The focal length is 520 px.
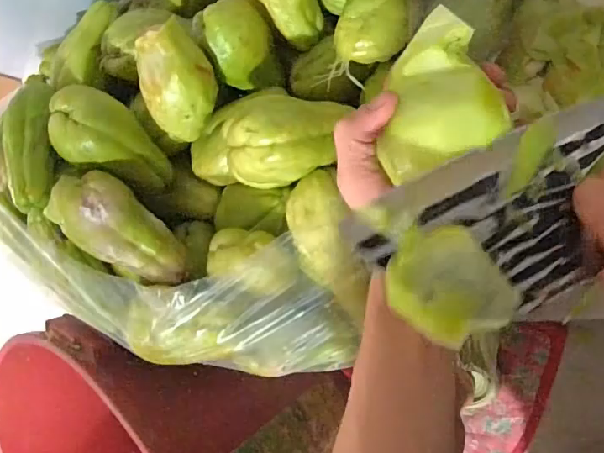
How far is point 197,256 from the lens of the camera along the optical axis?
489 millimetres

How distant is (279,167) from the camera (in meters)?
0.405

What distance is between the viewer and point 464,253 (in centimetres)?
22.0

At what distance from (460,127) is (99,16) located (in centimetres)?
43.5

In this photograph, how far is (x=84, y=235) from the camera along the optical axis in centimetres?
42.8

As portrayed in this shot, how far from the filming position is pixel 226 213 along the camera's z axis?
491mm

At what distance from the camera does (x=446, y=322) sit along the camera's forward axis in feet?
0.707

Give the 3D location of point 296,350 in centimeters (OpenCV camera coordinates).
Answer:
(-0.9, 10.9, 45.8)

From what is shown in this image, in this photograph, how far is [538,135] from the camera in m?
0.233

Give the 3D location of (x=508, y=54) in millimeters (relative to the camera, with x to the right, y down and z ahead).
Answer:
(189, -165, 440)

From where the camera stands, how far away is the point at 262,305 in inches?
16.22

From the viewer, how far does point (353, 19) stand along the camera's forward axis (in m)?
0.412

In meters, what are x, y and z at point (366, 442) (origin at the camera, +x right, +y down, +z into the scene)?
(0.030, 0.127, 0.287)

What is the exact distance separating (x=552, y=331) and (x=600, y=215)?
0.604m
